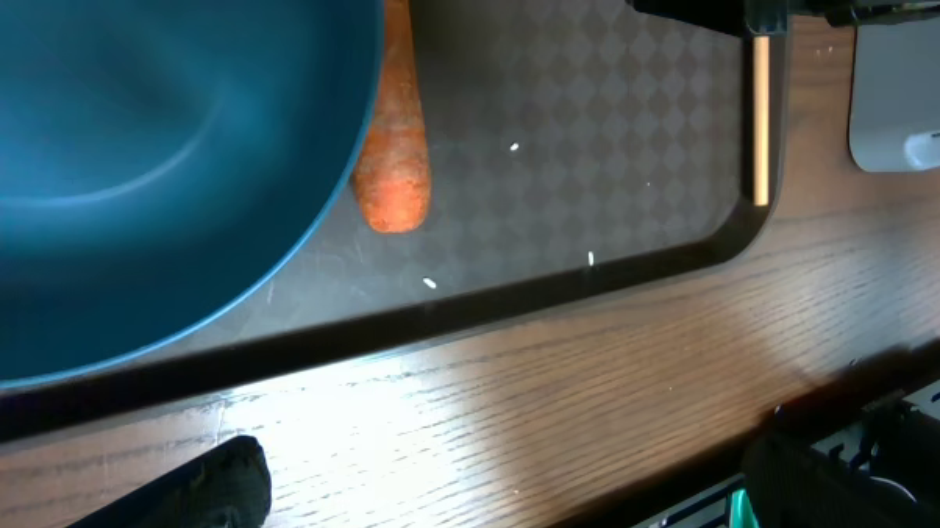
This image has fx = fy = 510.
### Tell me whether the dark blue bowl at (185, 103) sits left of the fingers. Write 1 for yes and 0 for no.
1

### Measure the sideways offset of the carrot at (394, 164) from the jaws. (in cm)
Left by 3.8 centimeters.

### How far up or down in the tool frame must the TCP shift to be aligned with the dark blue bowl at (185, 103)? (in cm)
Up by 5.2 centimeters.

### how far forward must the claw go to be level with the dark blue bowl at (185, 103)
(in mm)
109 millimeters.

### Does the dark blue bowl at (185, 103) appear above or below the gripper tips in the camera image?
Above.

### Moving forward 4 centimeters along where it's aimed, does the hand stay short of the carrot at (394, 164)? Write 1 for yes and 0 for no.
1

